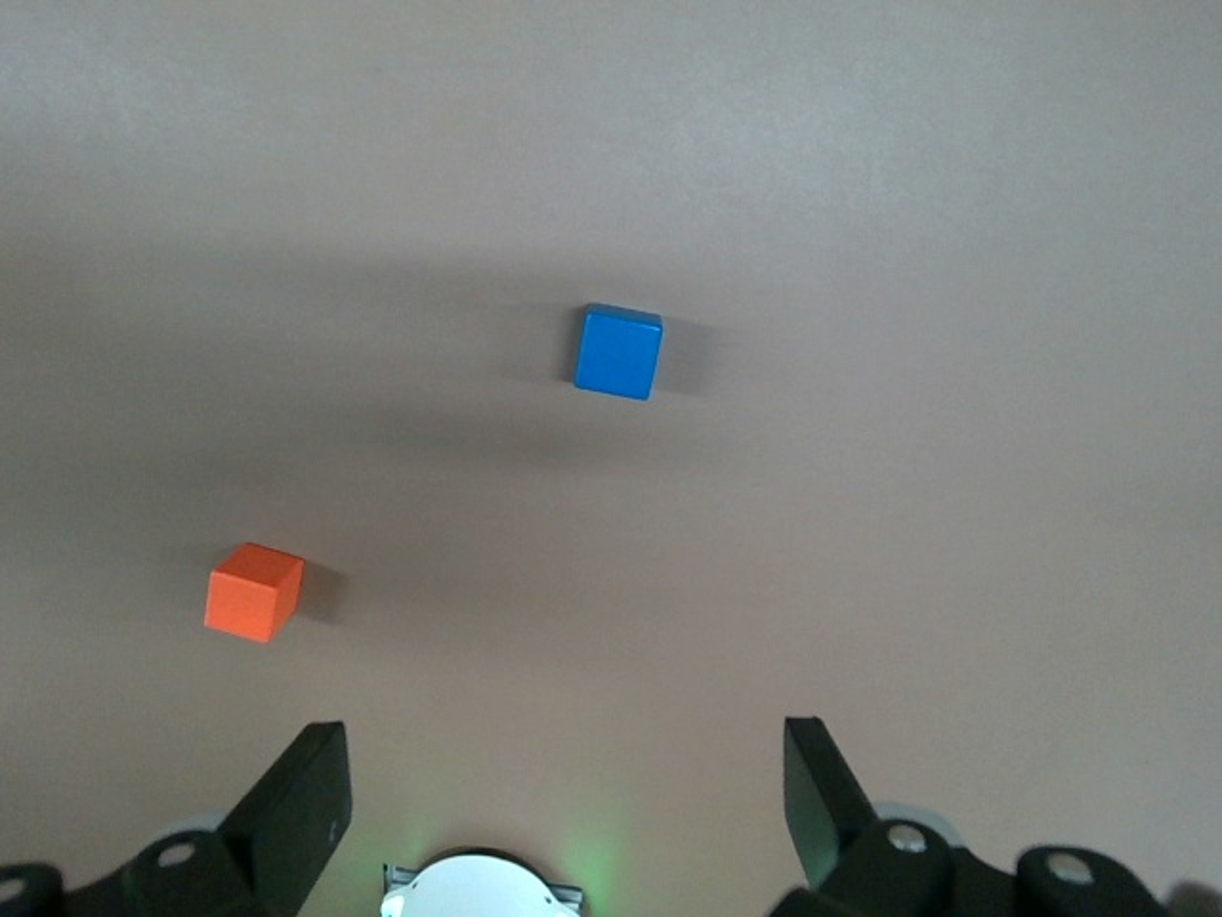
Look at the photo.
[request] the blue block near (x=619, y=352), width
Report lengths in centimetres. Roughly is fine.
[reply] 5 centimetres.
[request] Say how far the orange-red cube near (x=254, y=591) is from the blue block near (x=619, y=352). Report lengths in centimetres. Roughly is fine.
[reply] 32 centimetres.
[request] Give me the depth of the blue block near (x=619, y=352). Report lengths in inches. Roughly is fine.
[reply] 19 inches.
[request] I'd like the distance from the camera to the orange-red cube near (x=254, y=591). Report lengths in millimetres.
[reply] 543 millimetres.
